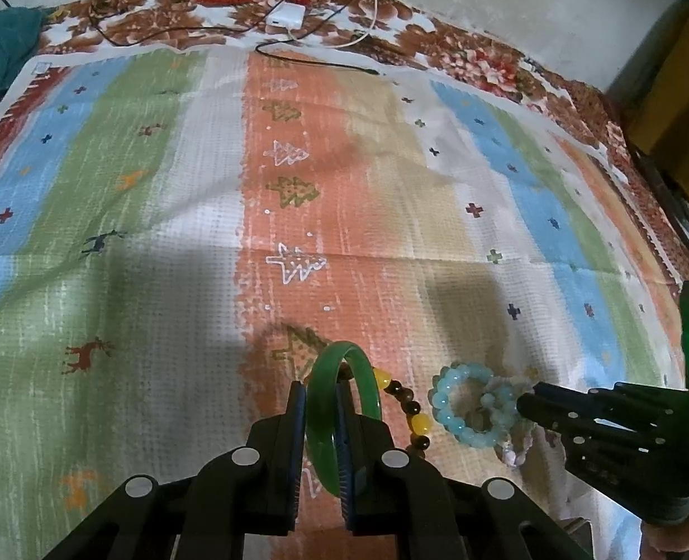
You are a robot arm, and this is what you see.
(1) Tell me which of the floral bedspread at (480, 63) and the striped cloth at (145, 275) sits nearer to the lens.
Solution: The striped cloth
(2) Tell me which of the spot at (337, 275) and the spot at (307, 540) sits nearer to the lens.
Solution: The spot at (307, 540)
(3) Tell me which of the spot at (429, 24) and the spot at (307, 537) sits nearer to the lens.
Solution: The spot at (307, 537)
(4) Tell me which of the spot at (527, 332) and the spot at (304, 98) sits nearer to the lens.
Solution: The spot at (527, 332)
